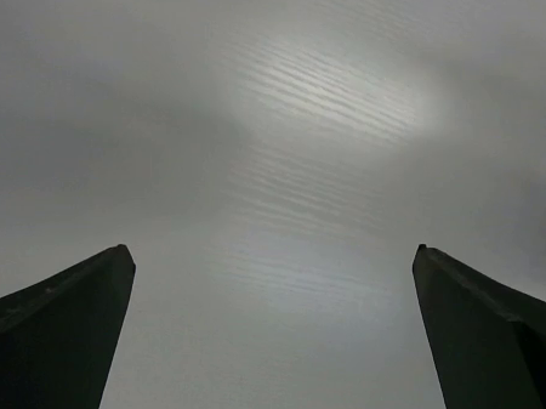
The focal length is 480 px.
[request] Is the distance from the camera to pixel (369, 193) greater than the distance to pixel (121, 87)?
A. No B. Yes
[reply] B
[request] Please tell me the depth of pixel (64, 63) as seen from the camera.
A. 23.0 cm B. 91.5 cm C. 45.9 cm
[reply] A
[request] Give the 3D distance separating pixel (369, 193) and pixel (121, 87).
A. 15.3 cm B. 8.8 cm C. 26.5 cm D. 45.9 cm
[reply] A
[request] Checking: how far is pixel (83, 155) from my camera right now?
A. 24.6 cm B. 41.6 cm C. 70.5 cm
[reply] A
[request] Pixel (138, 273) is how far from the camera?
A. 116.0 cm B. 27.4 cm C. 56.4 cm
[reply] B
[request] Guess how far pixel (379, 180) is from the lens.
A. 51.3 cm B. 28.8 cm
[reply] B
